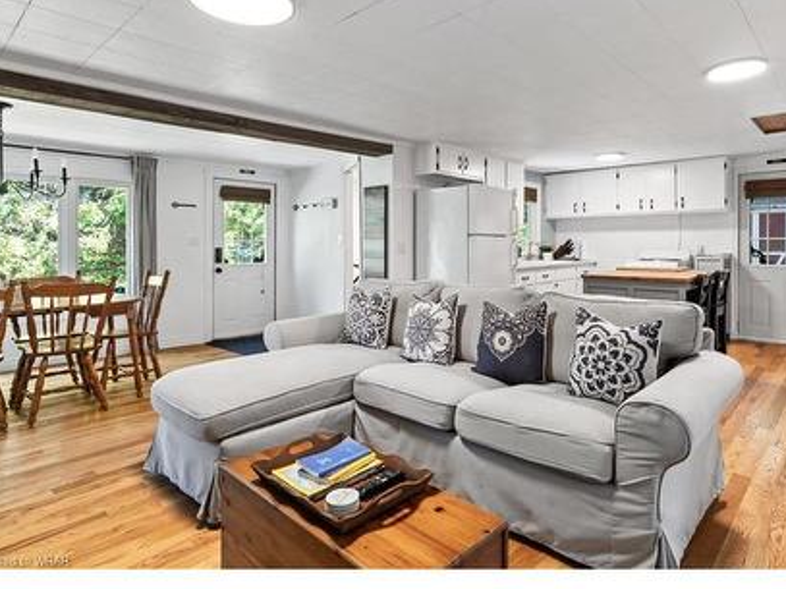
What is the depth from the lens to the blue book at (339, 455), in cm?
158.0
